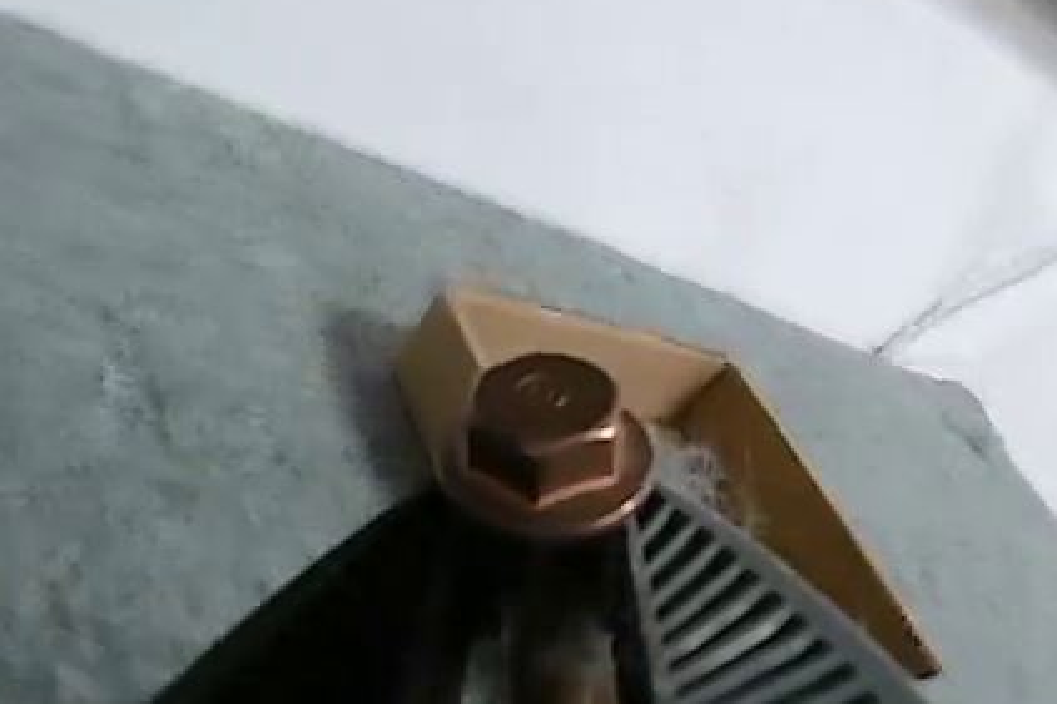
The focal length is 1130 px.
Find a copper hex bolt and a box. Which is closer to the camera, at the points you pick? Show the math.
Copper hex bolt: pixel (549, 462), depth ≈ 11.2 cm
Box: pixel (677, 387), depth ≈ 46.1 cm
Compare the depths: 11.2 < 46.1
Closer to the camera: copper hex bolt
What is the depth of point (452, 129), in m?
0.514
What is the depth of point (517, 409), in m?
0.115
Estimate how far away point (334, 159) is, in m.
0.482
